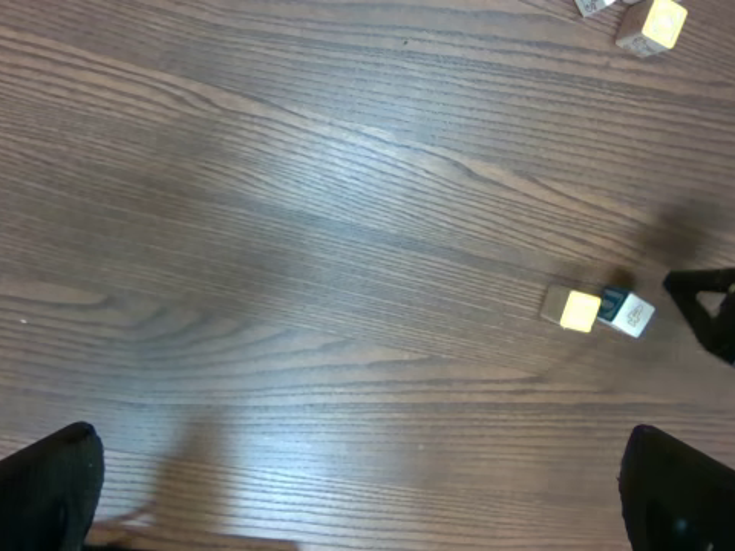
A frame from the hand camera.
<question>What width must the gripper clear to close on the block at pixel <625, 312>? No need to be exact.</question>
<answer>Somewhere near 3 cm.</answer>
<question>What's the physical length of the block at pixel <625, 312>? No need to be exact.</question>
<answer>I'd say 4 cm.</answer>
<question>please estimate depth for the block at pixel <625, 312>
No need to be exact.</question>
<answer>The depth is 41 cm.</answer>
